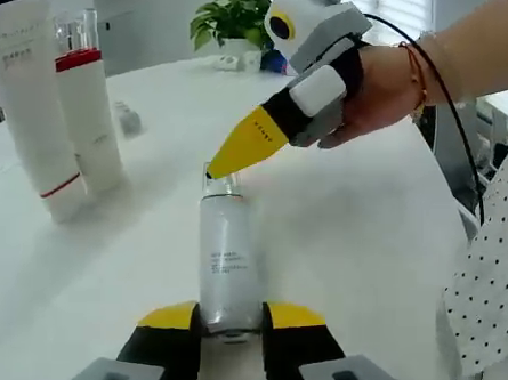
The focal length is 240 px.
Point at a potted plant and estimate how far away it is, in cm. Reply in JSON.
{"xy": [232, 21], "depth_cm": 71.0}
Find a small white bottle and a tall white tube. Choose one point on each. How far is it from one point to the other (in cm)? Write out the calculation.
Small white bottle: pixel (232, 294), depth: about 9.6 cm
Tall white tube: pixel (34, 121), depth: about 12.5 cm
Offset across the image: about 16.7 cm
Depth offset = 12.5 - 9.6 = 2.9 cm
Distance = sqrt(offset across the image^2 + depth offset^2) = sqrt(16.7^2 + 2.9^2) = 16.9 cm
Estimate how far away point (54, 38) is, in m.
0.114
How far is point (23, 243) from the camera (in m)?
0.150
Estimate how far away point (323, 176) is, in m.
0.231
